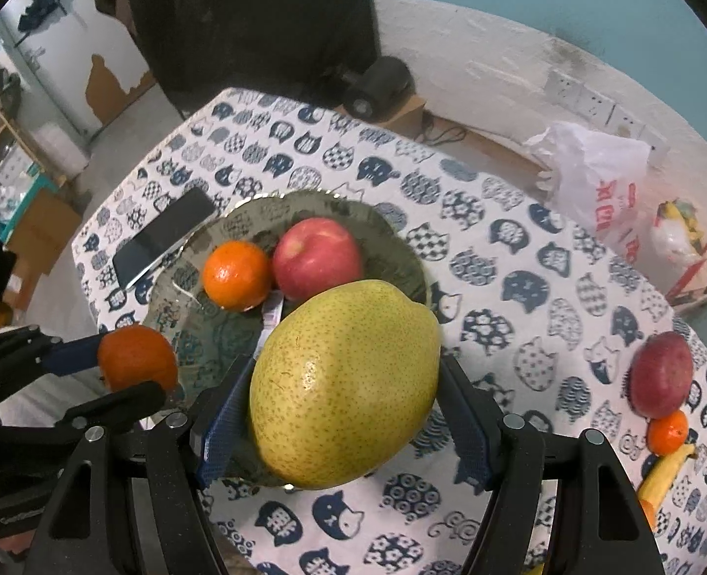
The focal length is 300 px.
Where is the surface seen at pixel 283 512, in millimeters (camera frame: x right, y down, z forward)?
(-53, 174, 182)

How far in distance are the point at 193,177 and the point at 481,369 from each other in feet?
1.393

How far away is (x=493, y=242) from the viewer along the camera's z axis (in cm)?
25.1

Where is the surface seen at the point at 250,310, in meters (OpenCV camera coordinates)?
(-0.097, 0.022, 0.275)

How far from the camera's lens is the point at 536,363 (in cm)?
19.6

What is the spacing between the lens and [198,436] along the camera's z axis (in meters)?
0.068

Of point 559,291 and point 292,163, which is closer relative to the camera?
point 559,291

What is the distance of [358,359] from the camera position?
0.085 meters

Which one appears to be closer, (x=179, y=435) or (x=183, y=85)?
(x=179, y=435)

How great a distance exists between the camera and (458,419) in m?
0.087

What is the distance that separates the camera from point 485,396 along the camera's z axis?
0.289 ft

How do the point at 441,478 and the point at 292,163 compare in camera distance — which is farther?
the point at 292,163

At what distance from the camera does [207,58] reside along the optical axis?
1.505 feet

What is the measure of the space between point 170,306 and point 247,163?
21.1 cm

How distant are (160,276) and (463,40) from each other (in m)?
0.818

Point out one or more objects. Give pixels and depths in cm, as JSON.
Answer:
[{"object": "yellow-green pear", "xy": [344, 383], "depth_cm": 8.2}]

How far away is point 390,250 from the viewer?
0.237m

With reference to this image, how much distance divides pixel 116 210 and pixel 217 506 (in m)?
0.436
